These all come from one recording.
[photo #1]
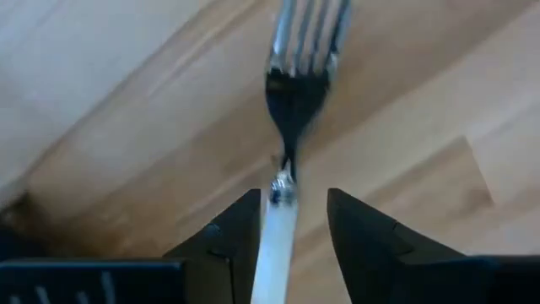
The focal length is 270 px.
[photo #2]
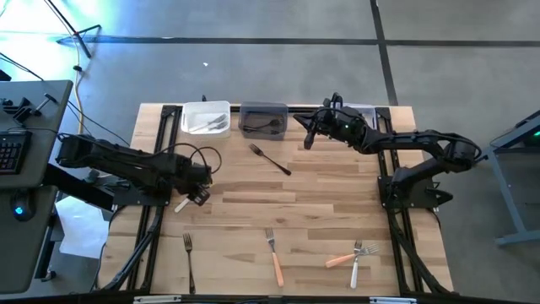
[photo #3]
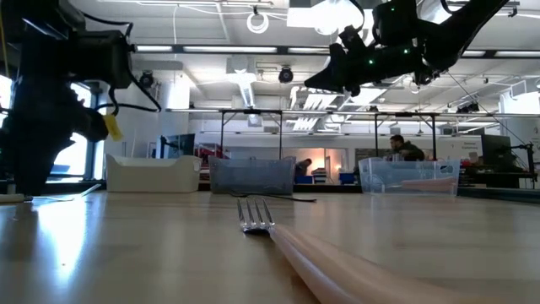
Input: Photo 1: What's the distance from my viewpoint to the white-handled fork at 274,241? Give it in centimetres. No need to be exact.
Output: 12 cm
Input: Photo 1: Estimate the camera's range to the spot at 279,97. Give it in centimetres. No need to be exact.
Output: 10 cm
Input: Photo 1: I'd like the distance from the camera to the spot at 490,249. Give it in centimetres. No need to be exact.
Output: 14 cm
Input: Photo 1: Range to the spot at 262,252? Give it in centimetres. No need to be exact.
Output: 12 cm
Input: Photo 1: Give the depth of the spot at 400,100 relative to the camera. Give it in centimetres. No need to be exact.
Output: 11 cm
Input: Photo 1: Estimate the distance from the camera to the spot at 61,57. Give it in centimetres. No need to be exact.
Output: 9 cm
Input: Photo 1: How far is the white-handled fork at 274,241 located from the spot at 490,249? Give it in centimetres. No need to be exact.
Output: 11 cm
